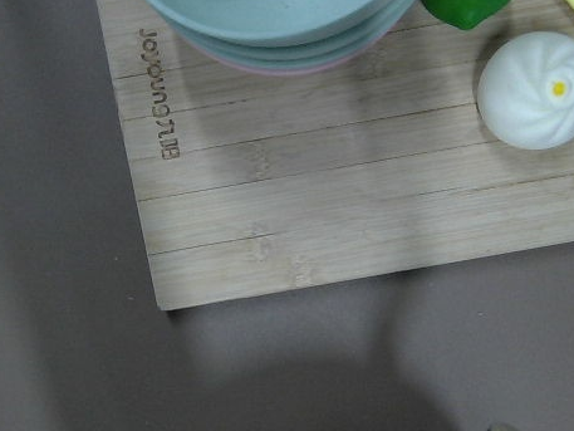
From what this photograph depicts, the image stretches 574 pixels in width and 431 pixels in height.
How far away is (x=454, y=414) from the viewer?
13.97 inches

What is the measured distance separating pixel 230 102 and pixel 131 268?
114 mm

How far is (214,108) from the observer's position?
31.7cm

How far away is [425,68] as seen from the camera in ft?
1.033

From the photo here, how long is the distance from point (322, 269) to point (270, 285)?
3.1cm

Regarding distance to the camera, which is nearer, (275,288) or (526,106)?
(526,106)

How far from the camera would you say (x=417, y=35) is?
31.3 centimetres

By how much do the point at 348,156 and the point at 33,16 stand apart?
0.194 meters

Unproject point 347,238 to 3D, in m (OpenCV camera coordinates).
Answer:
(0.034, 0.013, 0.326)

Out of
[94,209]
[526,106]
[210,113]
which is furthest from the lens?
[94,209]

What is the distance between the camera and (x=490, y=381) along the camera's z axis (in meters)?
0.352

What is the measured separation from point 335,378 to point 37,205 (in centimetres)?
20.4

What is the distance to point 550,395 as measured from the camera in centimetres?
35.4

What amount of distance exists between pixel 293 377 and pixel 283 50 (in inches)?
8.18

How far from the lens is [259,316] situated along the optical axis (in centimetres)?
34.7

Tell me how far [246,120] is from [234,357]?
0.142 meters

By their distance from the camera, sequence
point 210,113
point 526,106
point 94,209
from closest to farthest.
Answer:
point 526,106 < point 210,113 < point 94,209

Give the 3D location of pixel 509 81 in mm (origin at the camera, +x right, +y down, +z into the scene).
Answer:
(110, -67, 288)

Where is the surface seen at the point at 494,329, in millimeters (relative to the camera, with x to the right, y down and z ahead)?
(124, 68, 348)

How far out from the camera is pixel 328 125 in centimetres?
31.8

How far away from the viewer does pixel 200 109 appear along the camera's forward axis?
31.7 centimetres

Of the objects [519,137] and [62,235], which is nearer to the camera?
[519,137]

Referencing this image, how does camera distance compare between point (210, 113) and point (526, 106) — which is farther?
point (210, 113)
